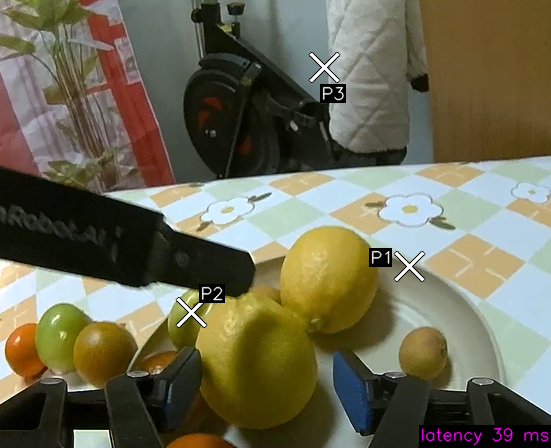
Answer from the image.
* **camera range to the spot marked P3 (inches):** 50.5
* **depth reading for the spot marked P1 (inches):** 8.8
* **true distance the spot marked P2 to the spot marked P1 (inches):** 5.0
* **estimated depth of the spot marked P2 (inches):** 8.1
